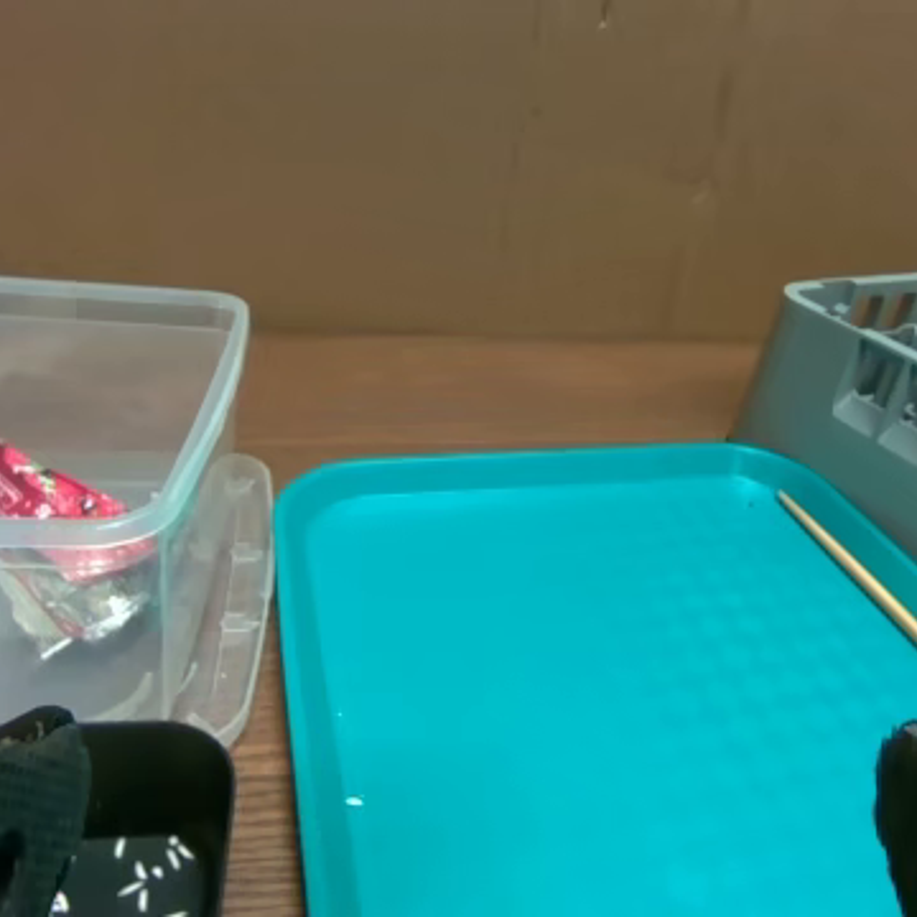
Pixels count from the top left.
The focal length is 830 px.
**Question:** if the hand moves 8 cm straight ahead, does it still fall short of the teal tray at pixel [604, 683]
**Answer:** Yep.

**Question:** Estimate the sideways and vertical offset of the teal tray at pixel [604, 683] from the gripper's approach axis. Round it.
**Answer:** Shift 5 cm to the right and 15 cm down.

